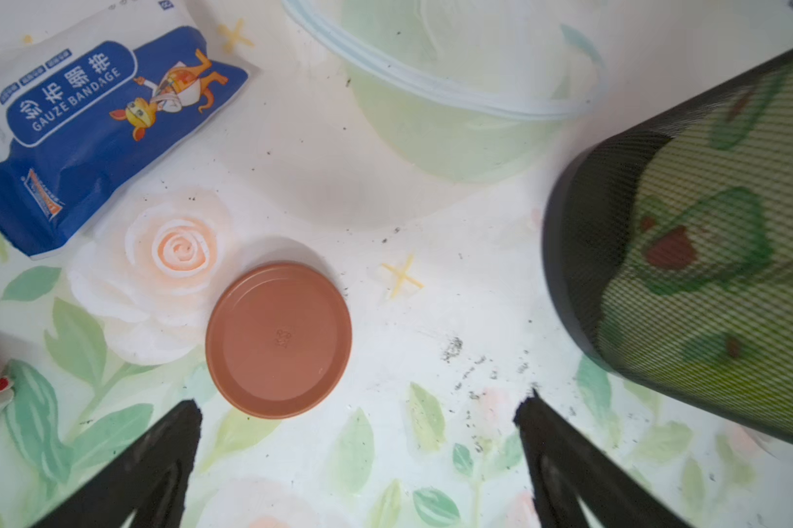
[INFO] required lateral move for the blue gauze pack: Left
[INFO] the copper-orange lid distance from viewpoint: 18.3 centimeters
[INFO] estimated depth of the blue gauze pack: 15.7 centimeters
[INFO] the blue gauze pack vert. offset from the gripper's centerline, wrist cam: 6.7 centimeters up
